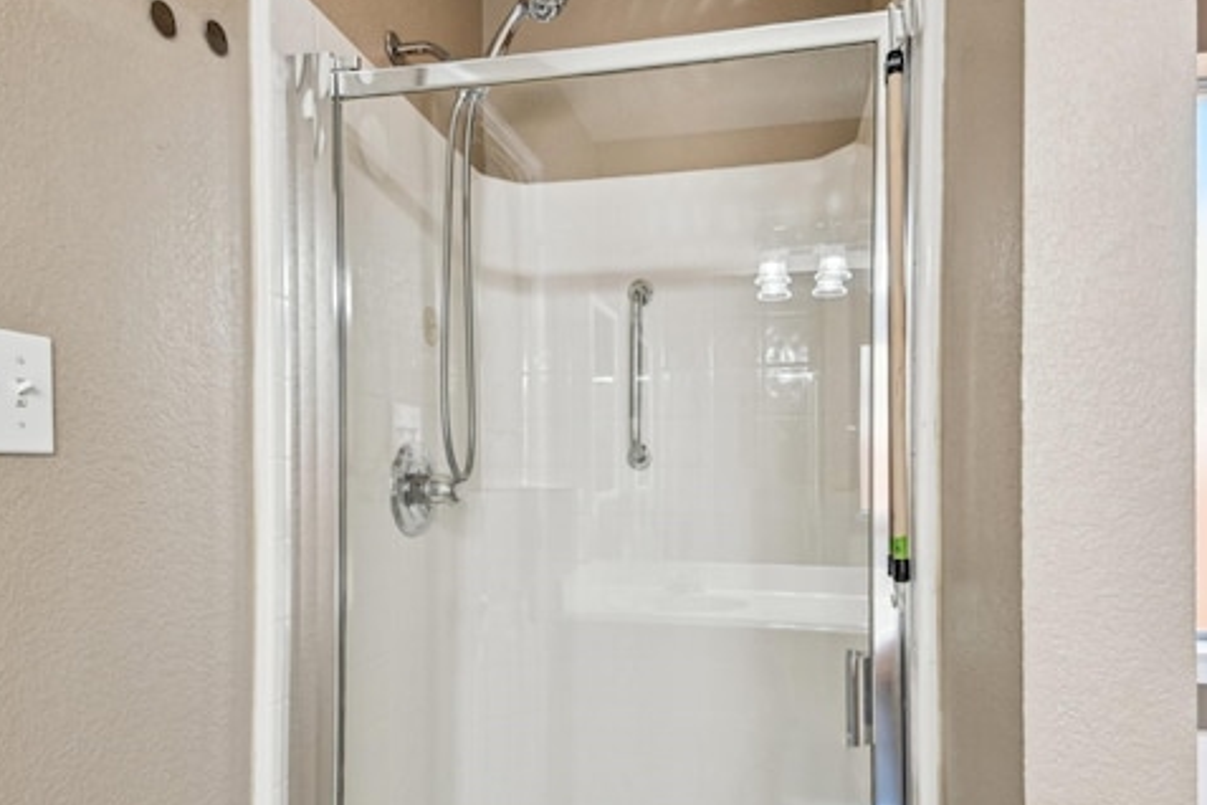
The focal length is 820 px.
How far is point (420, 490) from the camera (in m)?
1.64
